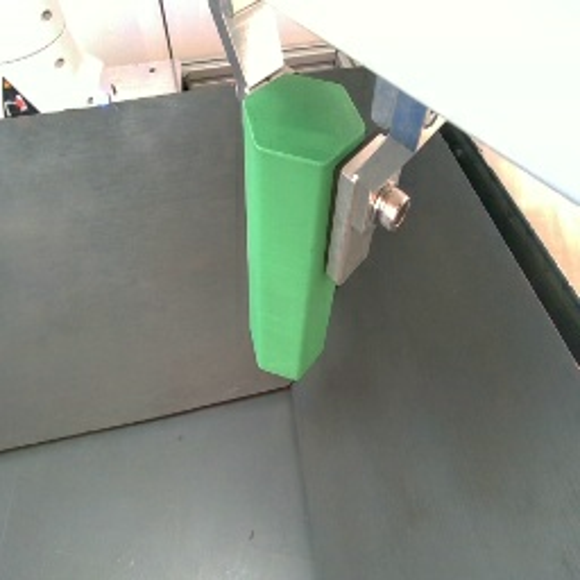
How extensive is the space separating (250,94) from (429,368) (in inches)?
7.34

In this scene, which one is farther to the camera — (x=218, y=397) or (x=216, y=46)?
(x=216, y=46)

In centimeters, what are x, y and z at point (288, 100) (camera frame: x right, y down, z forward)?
(0.2, -5.2, 12.8)

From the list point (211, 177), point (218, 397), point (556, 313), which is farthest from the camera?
point (218, 397)

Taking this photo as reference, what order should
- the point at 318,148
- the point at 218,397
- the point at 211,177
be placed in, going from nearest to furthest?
the point at 318,148
the point at 211,177
the point at 218,397

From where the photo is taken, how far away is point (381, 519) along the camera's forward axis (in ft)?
0.786

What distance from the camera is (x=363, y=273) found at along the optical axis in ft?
1.013

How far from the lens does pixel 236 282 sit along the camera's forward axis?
317 millimetres

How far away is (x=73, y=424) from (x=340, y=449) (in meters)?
0.239

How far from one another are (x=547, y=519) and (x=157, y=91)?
0.636m

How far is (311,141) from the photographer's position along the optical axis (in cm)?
12.0

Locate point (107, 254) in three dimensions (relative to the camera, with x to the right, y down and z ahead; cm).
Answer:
(-14.9, -2.4, 30.1)

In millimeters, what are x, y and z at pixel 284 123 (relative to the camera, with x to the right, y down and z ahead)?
(0, -44, 122)

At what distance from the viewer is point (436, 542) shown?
0.697 feet

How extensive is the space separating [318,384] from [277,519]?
91 mm

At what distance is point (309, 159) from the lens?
0.387ft

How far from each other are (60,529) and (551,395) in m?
0.361

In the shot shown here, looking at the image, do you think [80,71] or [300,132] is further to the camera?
[80,71]

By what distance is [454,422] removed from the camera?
0.223 meters

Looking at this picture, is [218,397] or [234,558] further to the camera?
[218,397]

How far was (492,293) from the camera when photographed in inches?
8.92

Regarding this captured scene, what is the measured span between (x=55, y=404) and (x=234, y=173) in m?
0.222

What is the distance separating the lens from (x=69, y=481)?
1.011 ft
